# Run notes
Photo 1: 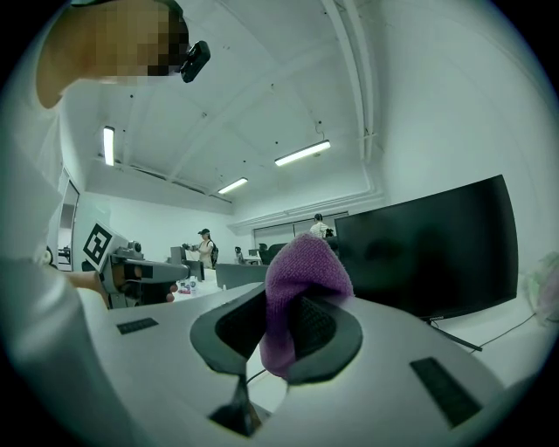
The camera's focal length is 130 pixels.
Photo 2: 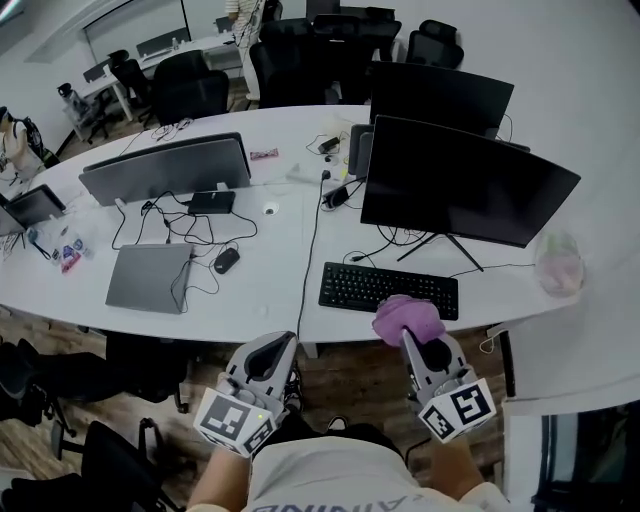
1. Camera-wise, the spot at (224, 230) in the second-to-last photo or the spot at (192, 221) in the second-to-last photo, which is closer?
the spot at (192, 221) in the second-to-last photo
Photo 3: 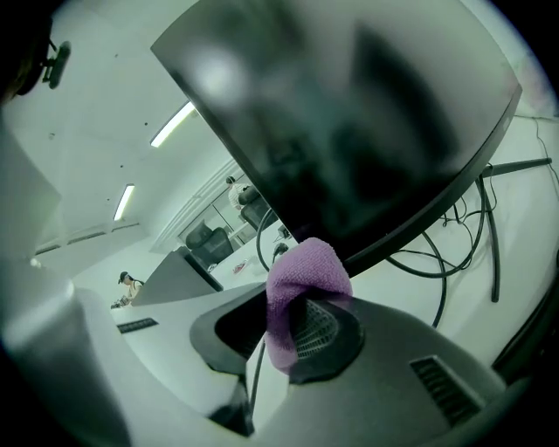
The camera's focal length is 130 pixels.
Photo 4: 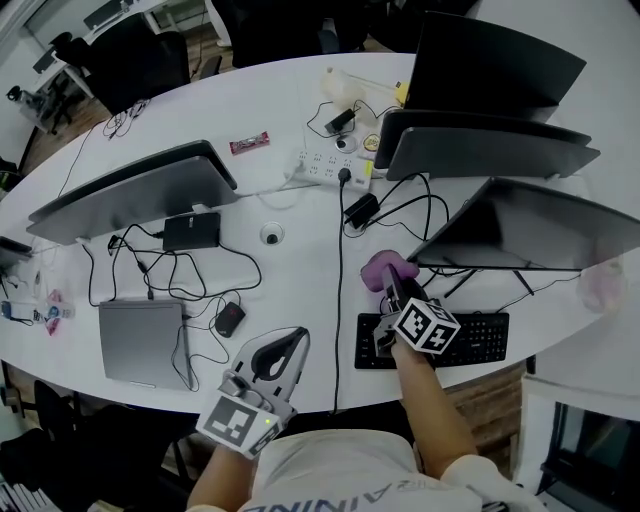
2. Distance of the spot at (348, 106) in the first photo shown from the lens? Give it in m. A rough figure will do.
1.9 m
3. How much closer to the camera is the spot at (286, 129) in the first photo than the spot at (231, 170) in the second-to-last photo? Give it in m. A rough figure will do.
0.6 m
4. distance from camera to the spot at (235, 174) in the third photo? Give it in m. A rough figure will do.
3.4 m
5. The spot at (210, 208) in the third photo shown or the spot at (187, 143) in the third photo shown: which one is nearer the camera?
the spot at (187, 143) in the third photo shown
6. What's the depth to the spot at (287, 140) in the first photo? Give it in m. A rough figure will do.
2.9 m
